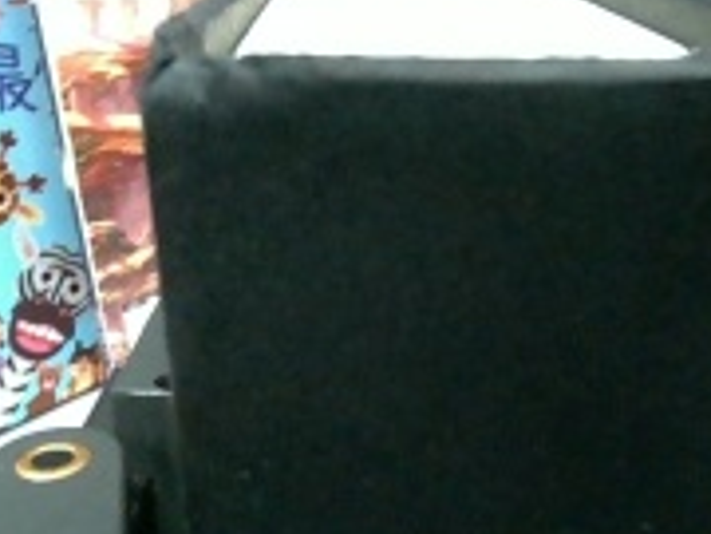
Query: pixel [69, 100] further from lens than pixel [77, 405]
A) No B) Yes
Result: A
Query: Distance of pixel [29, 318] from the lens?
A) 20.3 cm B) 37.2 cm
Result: B
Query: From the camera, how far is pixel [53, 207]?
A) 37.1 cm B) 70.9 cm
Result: A
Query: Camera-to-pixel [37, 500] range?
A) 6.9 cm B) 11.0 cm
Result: A
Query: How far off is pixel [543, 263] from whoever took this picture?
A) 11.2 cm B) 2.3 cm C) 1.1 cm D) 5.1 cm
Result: D
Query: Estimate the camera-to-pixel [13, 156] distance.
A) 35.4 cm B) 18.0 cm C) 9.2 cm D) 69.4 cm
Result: A
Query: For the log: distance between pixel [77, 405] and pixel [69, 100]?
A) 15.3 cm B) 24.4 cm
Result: A
